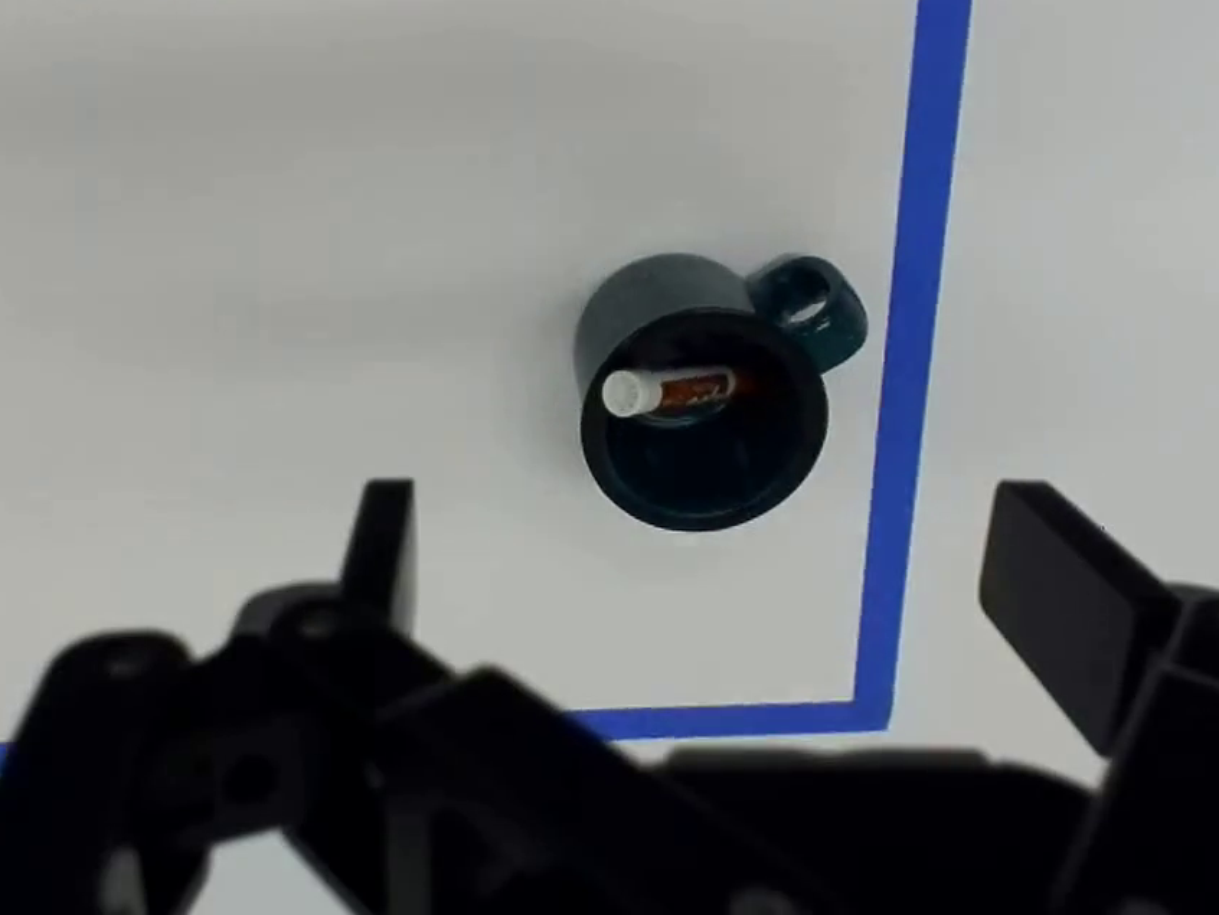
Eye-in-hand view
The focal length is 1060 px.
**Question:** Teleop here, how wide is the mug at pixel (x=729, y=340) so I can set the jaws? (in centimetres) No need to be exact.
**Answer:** 10cm.

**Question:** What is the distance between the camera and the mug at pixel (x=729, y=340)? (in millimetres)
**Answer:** 461mm.

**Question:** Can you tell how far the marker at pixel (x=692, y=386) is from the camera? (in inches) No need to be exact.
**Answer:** 18in.

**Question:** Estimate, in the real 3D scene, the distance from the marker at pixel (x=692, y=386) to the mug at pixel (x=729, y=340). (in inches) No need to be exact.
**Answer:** 1in.

